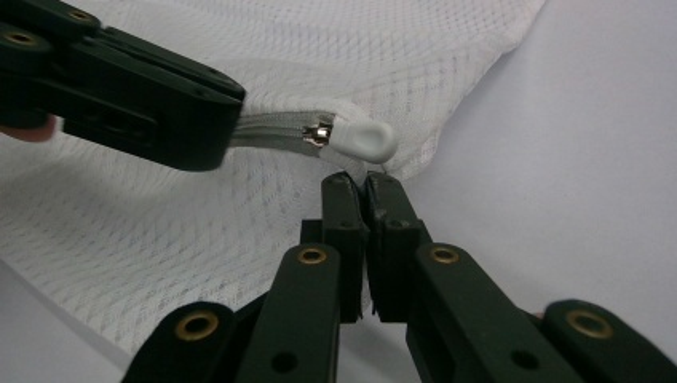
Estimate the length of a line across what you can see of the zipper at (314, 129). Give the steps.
Physical size ≈ 1.3 cm
Edges: (312, 155), (316, 112)
Size in the image = √((316 − 312)² + (155 − 112)²) = 43 px
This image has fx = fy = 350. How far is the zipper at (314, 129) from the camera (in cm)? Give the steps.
Distance from the camera = focal length × physical size ÷ size in the image = 350 × 1.3 ÷ 43 = 10.6 cm
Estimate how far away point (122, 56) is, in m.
0.086
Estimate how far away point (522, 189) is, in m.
0.154
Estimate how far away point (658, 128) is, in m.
0.171
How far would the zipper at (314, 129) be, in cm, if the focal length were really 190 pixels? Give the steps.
Distance from the camera = focal length × physical size ÷ size in the image = 190 × 1.3 ÷ 43 = 5.7 cm
